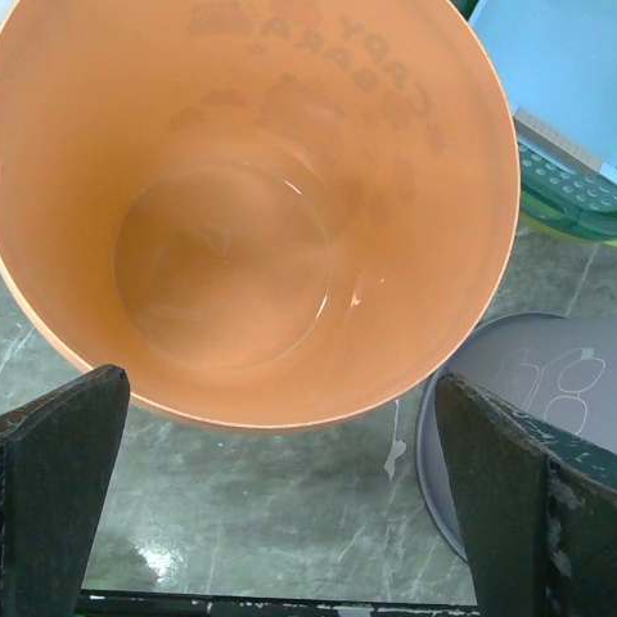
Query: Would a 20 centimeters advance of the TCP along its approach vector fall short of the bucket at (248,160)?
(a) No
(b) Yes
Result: (b)
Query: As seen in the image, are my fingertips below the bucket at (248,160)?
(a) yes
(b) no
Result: (a)
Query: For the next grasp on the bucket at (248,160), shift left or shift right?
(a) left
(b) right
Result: (a)
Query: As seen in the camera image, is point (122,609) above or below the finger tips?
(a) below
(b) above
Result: (a)
